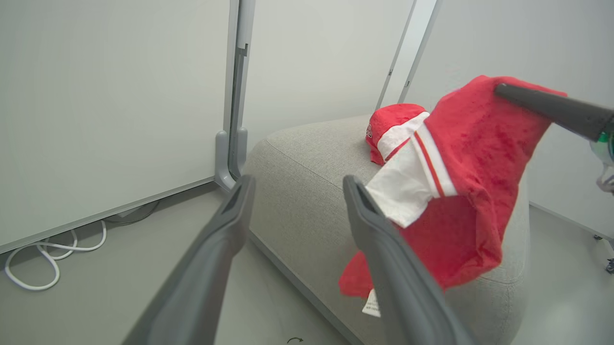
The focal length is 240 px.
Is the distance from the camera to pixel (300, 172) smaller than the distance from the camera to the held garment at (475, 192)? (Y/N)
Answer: N
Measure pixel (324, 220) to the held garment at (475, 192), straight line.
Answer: 25.3 cm
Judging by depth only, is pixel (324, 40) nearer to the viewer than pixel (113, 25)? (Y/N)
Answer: N
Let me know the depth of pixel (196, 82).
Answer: 59.7 cm
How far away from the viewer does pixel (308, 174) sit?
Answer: 43.0 cm
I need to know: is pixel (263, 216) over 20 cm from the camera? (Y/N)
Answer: Y
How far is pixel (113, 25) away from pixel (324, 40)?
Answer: 65.4 cm
